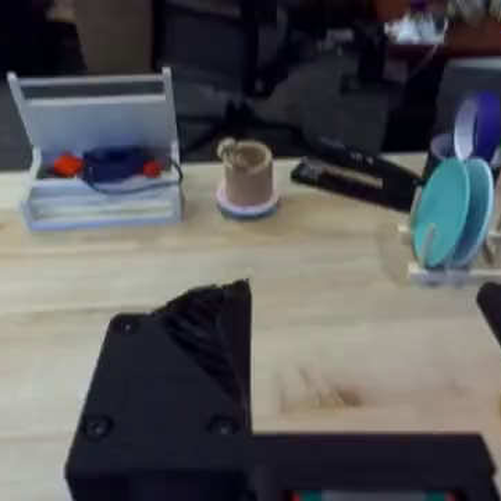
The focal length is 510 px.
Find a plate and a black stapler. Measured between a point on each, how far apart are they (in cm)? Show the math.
Plate: pixel (441, 210), depth ~ 52.2 cm
Black stapler: pixel (340, 169), depth ~ 69.7 cm
Difference across the image ~ 10.4 cm
Depth difference = 69.7 - 52.2 = 17.5 cm
Distance = sqrt(difference across the image**2 + depth difference**2) = sqrt(10.4**2 + 17.5**2) = 20.4 cm
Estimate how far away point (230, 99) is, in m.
2.422
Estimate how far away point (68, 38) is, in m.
3.307
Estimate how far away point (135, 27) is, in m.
2.087
